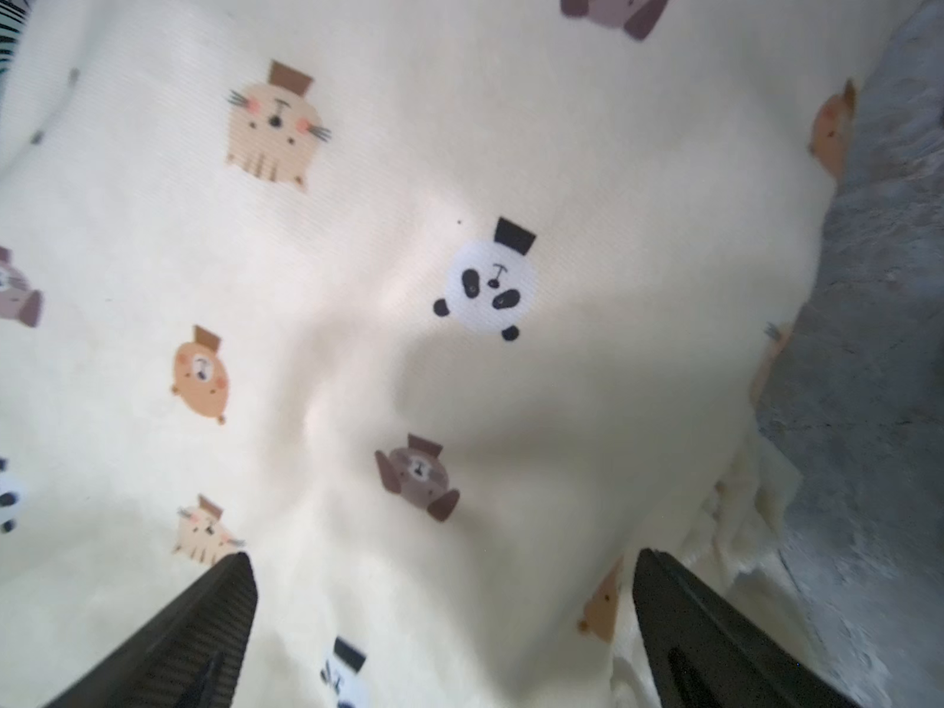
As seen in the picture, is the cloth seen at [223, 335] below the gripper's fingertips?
no
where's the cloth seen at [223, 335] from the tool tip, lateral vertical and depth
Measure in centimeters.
7.0 centimetres left, 3.3 centimetres up, 6.0 centimetres forward
